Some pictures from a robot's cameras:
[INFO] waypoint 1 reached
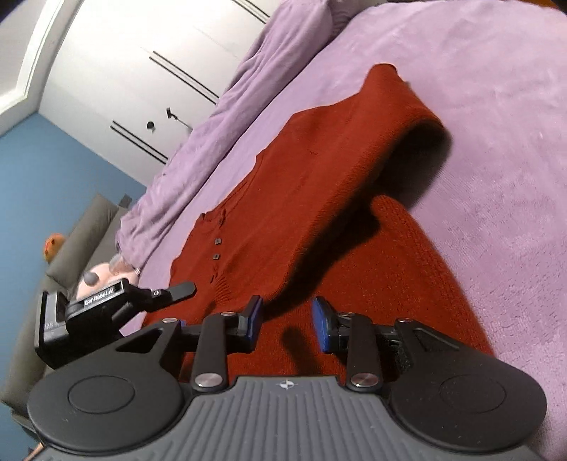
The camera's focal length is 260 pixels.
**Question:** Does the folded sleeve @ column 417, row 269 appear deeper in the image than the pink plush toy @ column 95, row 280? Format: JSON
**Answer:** {"result": false}

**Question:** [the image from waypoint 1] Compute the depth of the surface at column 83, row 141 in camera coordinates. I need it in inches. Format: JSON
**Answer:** {"result_in": 79}

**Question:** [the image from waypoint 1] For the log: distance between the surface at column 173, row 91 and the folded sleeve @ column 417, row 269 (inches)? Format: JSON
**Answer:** {"result_in": 94}

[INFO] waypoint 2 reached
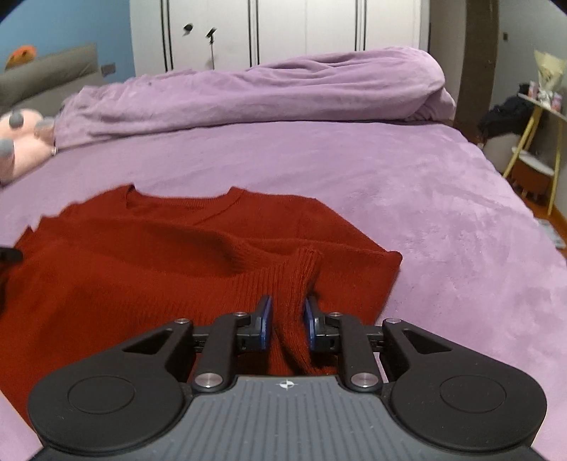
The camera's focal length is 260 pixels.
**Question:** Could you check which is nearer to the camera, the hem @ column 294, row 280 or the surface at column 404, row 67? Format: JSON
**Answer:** {"result": "hem @ column 294, row 280"}

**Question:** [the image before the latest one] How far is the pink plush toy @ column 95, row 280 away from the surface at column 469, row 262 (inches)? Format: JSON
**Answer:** {"result_in": 54}

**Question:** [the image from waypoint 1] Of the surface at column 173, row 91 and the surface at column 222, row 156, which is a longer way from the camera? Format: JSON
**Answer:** {"result": "surface at column 173, row 91"}

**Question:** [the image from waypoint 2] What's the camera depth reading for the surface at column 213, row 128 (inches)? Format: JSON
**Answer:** {"result_in": 22}

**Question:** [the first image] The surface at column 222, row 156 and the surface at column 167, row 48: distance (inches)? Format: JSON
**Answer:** {"result_in": 67}

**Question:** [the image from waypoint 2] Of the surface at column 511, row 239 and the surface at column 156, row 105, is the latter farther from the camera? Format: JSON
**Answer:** {"result": true}

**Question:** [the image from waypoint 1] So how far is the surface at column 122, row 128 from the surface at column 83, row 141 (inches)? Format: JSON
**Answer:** {"result_in": 22}

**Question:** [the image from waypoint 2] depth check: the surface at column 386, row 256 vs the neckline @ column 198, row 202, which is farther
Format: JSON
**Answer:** {"result": "neckline @ column 198, row 202"}

